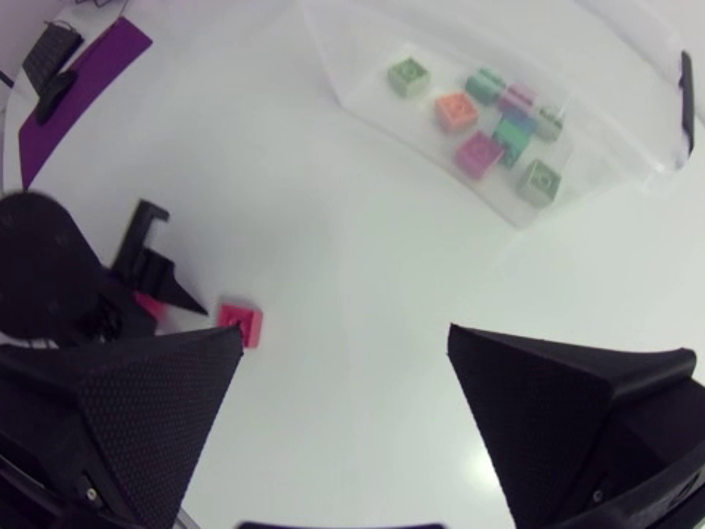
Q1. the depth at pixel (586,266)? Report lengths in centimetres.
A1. The range from the camera to pixel (586,266) is 25.9 centimetres.

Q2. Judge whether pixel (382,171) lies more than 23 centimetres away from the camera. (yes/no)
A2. yes

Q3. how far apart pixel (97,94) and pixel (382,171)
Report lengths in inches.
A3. distance from pixel (97,94) to pixel (382,171) is roughly 19.5 inches

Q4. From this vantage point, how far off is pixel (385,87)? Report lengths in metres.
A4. Measured from the camera, pixel (385,87) is 0.231 metres away.

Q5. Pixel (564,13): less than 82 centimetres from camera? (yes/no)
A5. yes

